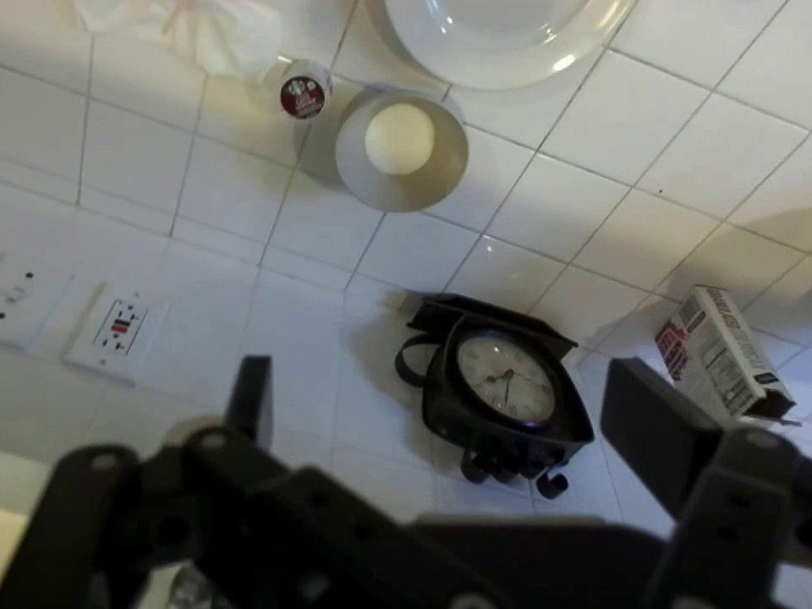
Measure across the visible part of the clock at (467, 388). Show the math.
Physical size ~ 21.6 cm
Endpoints: (396, 368), (592, 425)
Size in the image = sqrt((592 - 396)**2 + (425 - 368)**2) = 204 px
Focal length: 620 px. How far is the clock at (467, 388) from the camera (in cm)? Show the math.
Depth = focal length * physical size / size in the image = 620 * 21.6 / 204 = 65.6 cm
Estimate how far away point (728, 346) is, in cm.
64.1
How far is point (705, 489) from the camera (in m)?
0.09
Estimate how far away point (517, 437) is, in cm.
62.3
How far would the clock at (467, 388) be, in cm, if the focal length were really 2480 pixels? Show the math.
Depth = focal length * physical size / size in the image = 2480 * 21.6 / 204 = 262.6 cm
